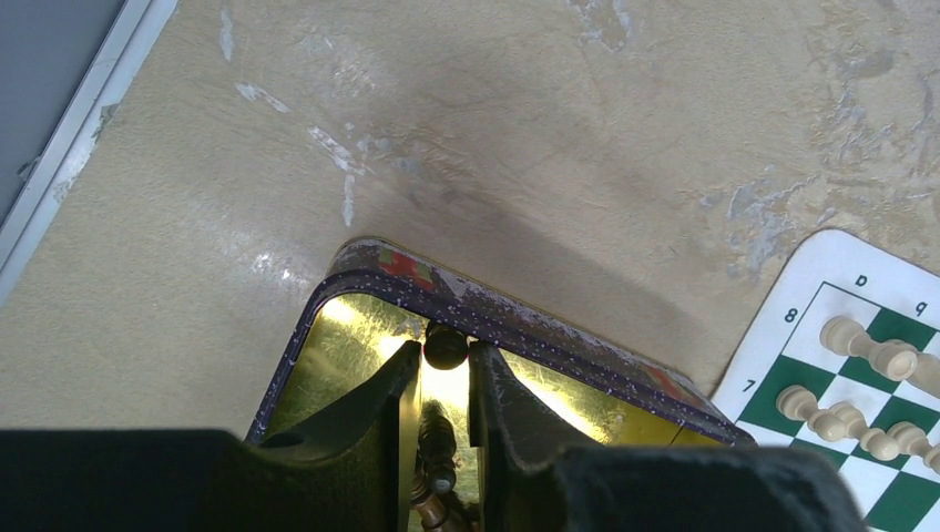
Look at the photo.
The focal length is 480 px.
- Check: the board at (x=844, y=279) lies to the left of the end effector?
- no
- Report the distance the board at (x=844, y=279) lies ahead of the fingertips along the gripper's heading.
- 56 millimetres
